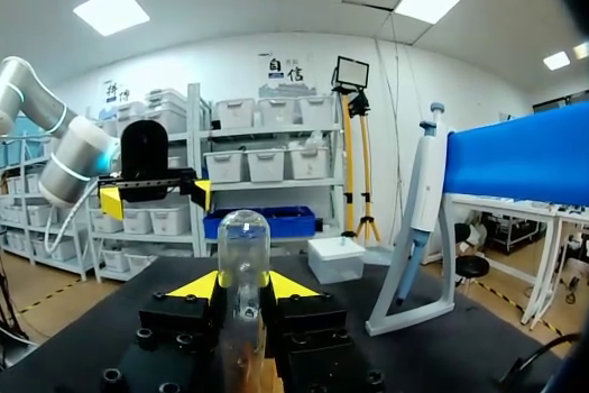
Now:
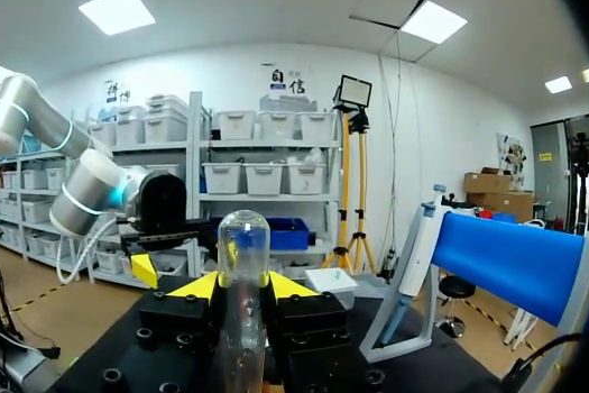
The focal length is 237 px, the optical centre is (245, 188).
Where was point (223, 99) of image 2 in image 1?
[222, 92]
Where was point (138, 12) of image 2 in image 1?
[132, 11]
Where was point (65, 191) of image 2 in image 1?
[54, 158]
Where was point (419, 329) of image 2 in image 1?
[438, 292]
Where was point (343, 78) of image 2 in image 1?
[340, 59]
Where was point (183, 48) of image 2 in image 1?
[179, 44]
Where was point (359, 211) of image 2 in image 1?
[365, 194]
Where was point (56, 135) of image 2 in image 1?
[51, 117]
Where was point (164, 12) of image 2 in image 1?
[158, 10]
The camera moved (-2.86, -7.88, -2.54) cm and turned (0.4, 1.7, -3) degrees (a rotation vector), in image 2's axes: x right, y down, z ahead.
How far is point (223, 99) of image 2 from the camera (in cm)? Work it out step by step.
Same point in image 1: (222, 92)
Lens distortion: too large to triangulate
Depth ≈ 234.9 cm
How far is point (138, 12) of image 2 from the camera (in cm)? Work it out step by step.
Same point in image 1: (132, 11)
Lens distortion: too large to triangulate
Depth ≈ 157.7 cm
